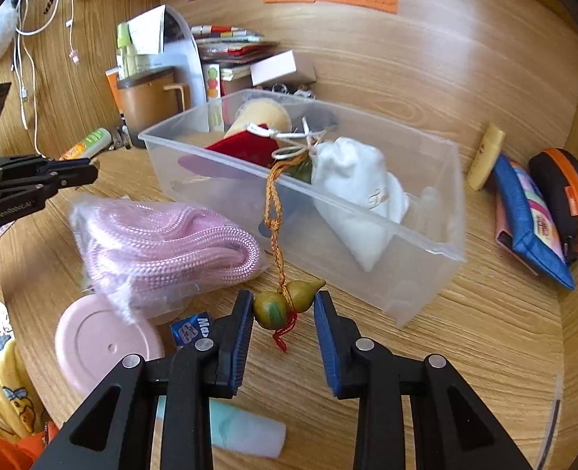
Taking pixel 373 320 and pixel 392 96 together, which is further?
pixel 392 96

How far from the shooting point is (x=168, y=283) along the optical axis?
98mm

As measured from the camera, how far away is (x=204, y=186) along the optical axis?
173 millimetres

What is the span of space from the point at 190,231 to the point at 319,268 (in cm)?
8.6

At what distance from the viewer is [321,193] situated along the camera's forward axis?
4.67 inches

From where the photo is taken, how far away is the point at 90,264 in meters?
0.085

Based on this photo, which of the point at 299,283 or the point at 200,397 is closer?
the point at 200,397

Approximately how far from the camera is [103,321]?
0.290 ft

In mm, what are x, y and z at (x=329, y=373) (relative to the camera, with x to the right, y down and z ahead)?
(14, 47, 73)

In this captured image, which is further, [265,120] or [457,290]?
[265,120]

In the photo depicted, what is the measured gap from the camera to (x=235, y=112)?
0.270m

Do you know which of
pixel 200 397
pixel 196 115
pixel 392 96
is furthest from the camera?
pixel 392 96

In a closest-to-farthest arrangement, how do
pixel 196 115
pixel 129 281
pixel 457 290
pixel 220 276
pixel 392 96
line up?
1. pixel 129 281
2. pixel 220 276
3. pixel 457 290
4. pixel 196 115
5. pixel 392 96

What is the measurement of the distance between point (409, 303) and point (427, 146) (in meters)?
0.160

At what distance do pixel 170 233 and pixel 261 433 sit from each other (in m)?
0.114

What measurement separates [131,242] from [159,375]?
0.060 m

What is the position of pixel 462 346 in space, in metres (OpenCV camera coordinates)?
(0.129, 0.081, 0.132)

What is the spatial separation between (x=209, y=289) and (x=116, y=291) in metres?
0.061

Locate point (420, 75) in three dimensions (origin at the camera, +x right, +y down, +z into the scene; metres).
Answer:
(0.188, -0.226, 0.253)

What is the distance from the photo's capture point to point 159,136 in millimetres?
195

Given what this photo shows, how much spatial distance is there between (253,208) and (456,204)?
0.129m

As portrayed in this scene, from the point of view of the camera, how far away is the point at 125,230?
96 millimetres

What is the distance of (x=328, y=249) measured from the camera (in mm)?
142
